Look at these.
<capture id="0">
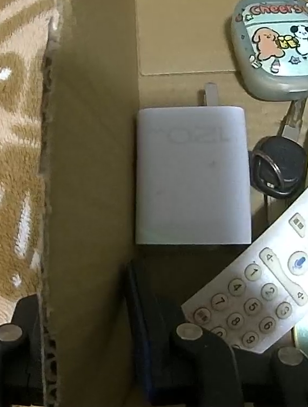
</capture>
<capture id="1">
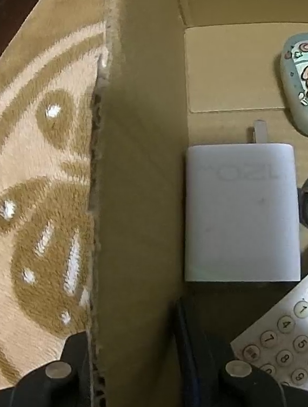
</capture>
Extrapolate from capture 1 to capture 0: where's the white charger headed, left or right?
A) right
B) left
B)
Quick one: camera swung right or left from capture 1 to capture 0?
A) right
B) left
A)
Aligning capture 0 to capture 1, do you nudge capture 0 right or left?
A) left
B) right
B)
